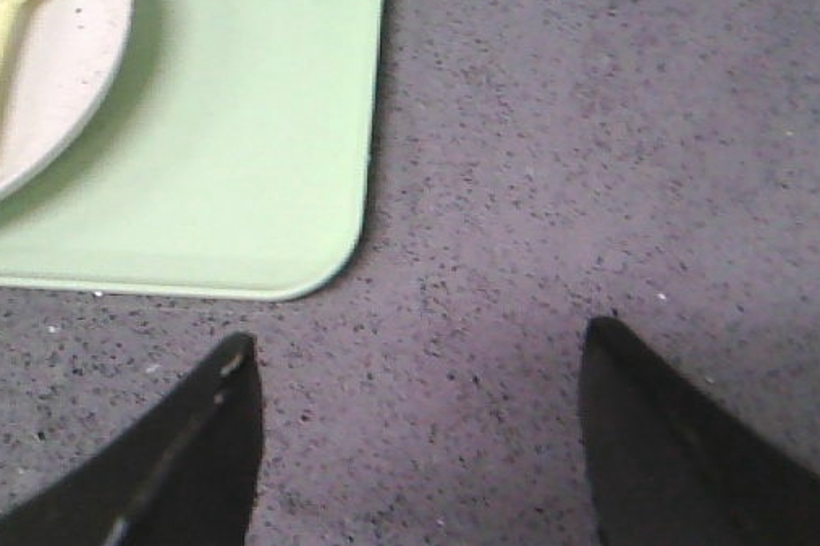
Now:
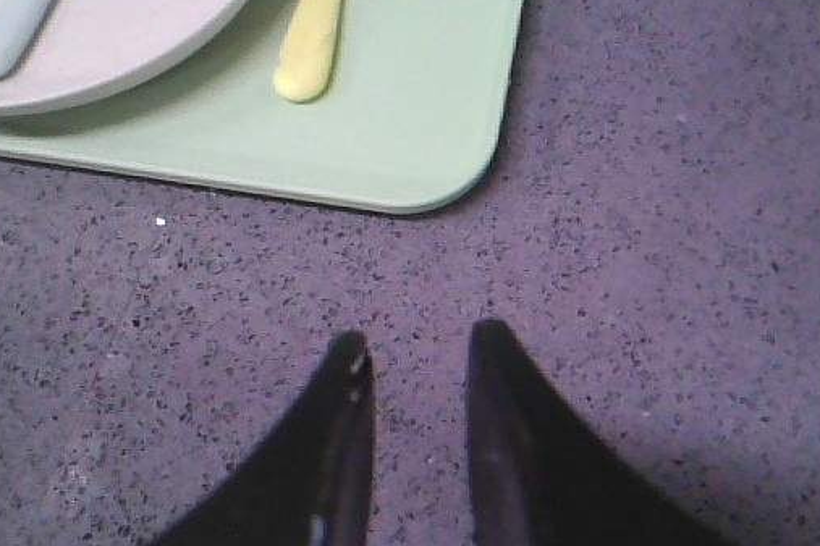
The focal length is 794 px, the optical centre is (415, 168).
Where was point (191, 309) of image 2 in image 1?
[92, 415]
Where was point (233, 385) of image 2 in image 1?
hidden
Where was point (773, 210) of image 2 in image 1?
[610, 255]
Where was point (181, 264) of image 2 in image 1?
[76, 370]
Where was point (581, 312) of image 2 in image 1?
[450, 376]
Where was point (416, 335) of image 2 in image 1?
[305, 417]
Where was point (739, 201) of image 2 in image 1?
[581, 249]
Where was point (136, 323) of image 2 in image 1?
[41, 436]
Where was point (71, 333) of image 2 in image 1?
out of view
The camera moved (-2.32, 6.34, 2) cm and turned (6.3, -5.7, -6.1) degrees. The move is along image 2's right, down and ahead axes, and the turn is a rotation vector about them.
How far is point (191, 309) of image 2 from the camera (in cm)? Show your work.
Same point in image 1: (92, 415)
Lens distortion: small
With the camera's turn undone = (92, 415) rotated by (-6.3, 5.7, 6.1) degrees = (142, 471)
Shift in y = 471 − 309 = 162 px
Pixels from centre = 471 − 168 = 303 px
Depth = (focal length × move down − pixels from centre × move ahead) / shift = (794 × 6.34 − 303 × 2) / 162 = (5033.96 − 606) / 162 = 4427.96 / 162 = 27.3 cm
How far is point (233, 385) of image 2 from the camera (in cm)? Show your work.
Same point in image 1: hidden, so can't triangulate
Depth ≈ 25.9 cm
